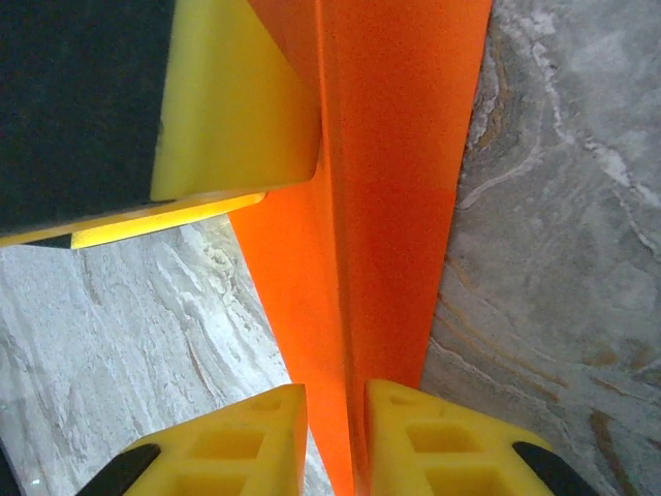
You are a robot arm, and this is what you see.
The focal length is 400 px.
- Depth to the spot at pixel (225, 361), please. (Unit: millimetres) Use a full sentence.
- The spot at pixel (225, 361) is at a depth of 145 millimetres.
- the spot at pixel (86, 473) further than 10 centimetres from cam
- yes
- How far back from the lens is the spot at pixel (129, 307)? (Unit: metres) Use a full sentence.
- Along the camera's viewing axis, the spot at pixel (129, 307) is 0.186 metres out.
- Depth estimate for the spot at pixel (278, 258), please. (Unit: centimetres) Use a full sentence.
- Relative to the camera, the spot at pixel (278, 258) sits at a depth of 12.6 centimetres.
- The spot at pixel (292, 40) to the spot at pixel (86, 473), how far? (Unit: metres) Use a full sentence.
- The 3D distance between the spot at pixel (292, 40) and the spot at pixel (86, 473) comes to 0.239 metres.
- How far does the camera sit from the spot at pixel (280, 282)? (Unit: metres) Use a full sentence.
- Relative to the camera, the spot at pixel (280, 282) sits at a depth of 0.126 metres.
